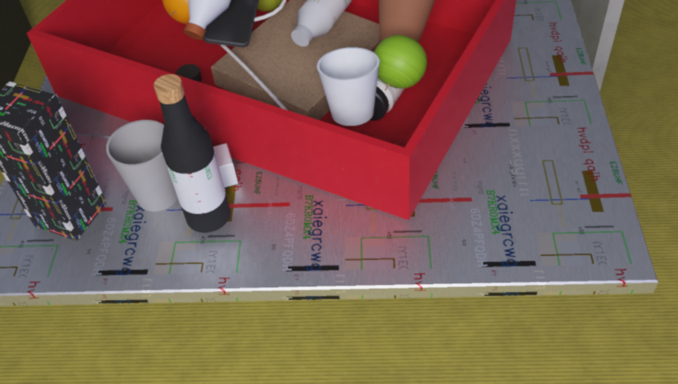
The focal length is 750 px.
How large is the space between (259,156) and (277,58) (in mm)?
190

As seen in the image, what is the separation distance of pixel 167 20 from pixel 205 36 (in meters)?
0.193

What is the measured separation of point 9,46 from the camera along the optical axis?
7.980ft

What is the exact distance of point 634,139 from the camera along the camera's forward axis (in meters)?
2.121

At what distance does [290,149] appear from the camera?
98.3 centimetres

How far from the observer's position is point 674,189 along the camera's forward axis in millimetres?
1997

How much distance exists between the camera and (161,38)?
4.098 feet

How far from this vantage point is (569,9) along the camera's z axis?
1240 millimetres

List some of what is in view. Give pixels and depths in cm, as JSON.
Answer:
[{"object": "bottle", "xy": [317, 19], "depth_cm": 112.4}]

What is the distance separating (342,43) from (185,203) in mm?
376

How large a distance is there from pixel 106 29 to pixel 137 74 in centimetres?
23.8

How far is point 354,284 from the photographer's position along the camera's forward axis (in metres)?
0.917

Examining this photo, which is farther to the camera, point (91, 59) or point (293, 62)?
point (293, 62)

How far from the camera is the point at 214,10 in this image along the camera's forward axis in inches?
43.61

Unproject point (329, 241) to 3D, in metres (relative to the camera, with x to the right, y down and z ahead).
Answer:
(-0.012, 0.063, 0.961)

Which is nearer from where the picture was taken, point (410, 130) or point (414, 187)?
point (414, 187)

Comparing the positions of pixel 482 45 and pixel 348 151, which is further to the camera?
pixel 482 45

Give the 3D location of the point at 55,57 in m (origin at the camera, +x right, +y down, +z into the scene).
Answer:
(-0.412, -0.196, 1.095)
